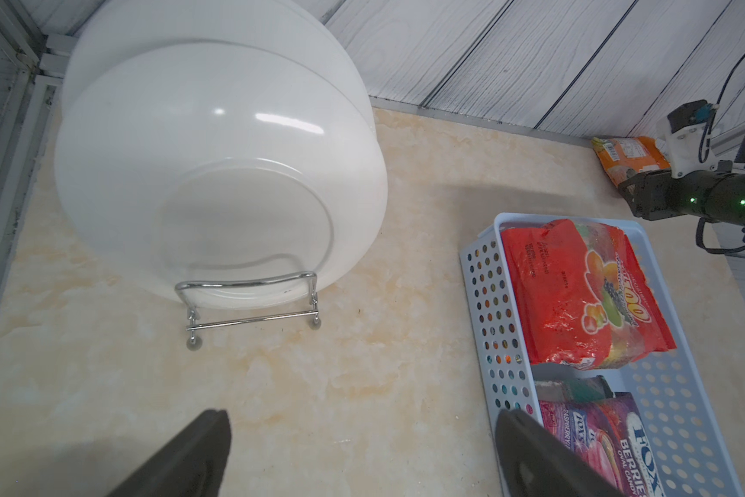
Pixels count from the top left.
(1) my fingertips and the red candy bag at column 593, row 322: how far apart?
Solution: 28.7 cm
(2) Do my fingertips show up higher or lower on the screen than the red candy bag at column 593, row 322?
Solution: lower
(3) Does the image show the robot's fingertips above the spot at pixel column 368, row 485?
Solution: yes
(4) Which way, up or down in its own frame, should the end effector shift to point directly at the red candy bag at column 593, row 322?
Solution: down
